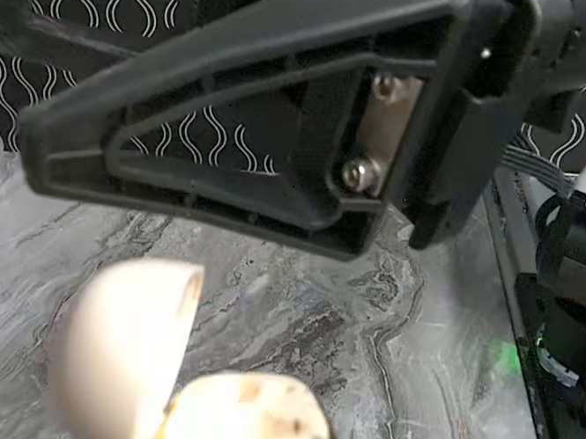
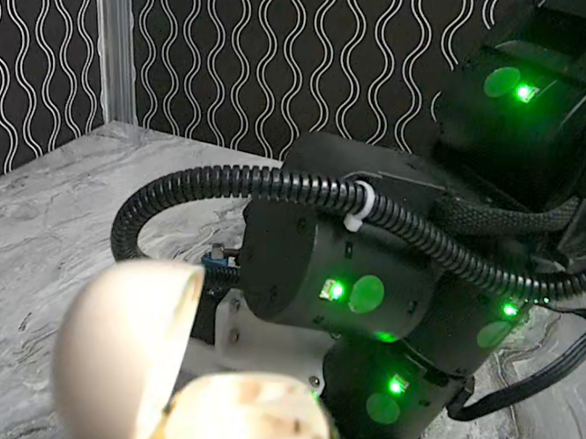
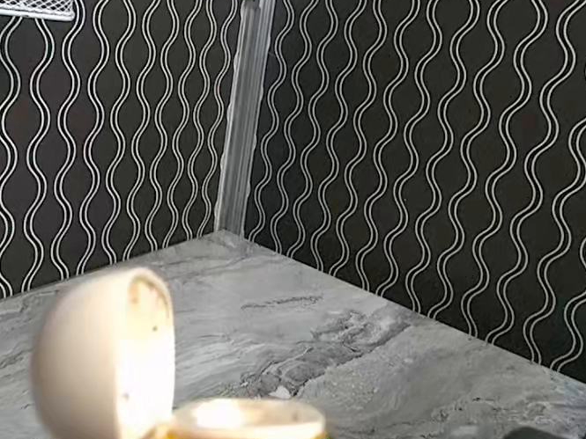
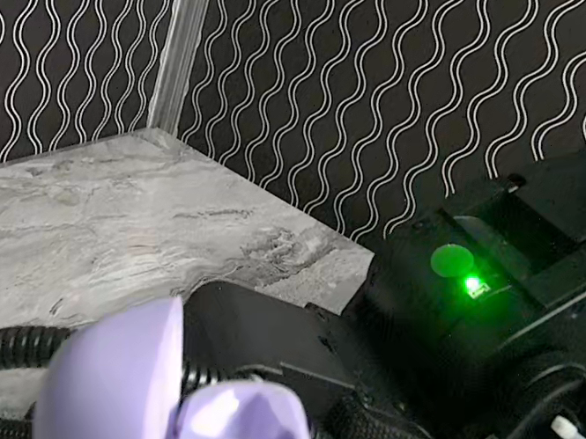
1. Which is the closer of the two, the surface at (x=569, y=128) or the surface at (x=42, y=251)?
Going with the surface at (x=42, y=251).
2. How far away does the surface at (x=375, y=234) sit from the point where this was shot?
Roughly 88cm.
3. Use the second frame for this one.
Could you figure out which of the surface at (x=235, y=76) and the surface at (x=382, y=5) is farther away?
Farther: the surface at (x=235, y=76)
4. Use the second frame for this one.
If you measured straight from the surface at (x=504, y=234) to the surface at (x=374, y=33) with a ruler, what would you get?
Somewhere around 57cm.
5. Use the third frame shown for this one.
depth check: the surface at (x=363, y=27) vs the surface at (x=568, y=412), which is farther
The surface at (x=363, y=27).
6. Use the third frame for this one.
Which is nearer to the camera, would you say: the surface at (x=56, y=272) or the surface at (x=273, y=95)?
Should be the surface at (x=56, y=272).
